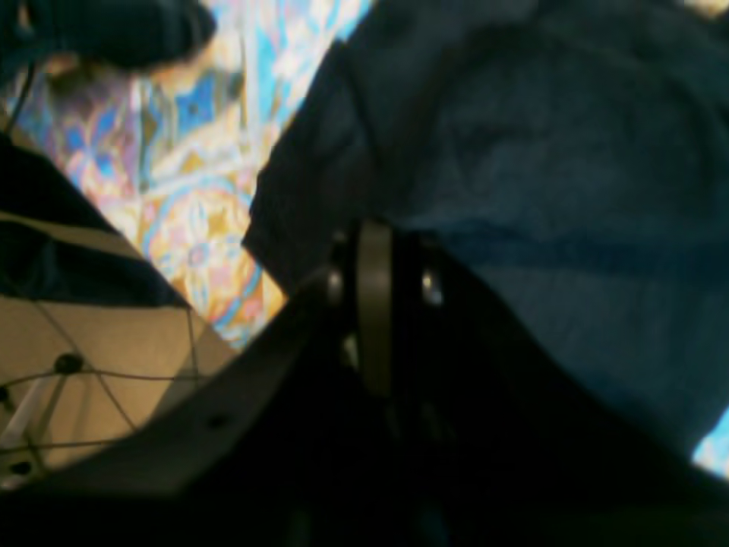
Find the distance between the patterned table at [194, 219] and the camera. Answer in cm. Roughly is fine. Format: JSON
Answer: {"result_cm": 25}
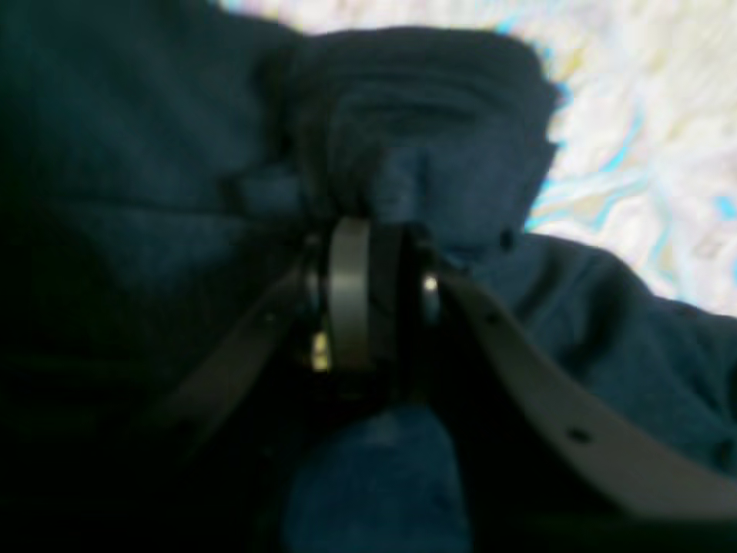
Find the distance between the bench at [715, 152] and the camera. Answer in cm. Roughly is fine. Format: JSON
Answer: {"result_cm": 22}
